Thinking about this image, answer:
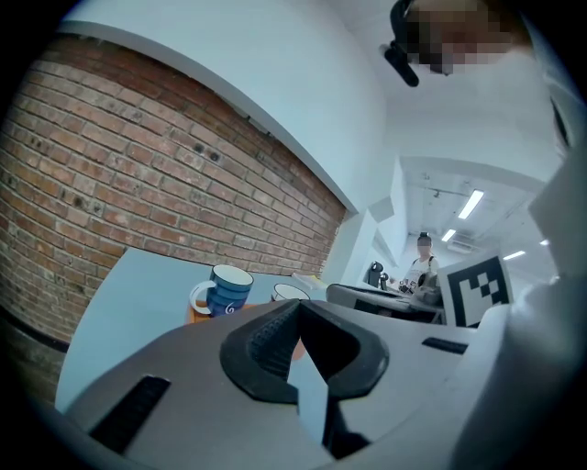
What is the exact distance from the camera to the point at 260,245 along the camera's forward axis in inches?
27.89

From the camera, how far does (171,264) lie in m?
0.395

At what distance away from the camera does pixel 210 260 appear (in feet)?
1.799

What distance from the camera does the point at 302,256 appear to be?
3.119 feet

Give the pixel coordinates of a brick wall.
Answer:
(165, 175)

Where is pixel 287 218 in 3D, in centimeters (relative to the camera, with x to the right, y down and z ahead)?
(-5.0, -8.5, 78.7)

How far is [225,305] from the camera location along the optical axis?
7.62 inches

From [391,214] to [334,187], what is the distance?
0.783 metres

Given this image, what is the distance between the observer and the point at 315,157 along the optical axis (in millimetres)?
638

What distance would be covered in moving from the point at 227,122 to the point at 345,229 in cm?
108.5

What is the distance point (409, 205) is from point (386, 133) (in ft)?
9.621

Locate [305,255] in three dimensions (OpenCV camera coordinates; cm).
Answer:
(6.9, 15.7, 97.3)

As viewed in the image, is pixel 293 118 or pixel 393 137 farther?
pixel 393 137

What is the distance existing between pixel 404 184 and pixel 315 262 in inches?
113.30

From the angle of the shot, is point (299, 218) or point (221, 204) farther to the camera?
point (299, 218)

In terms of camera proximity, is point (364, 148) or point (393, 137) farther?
point (393, 137)

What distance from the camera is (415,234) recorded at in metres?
4.226

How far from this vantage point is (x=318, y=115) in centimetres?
57.6
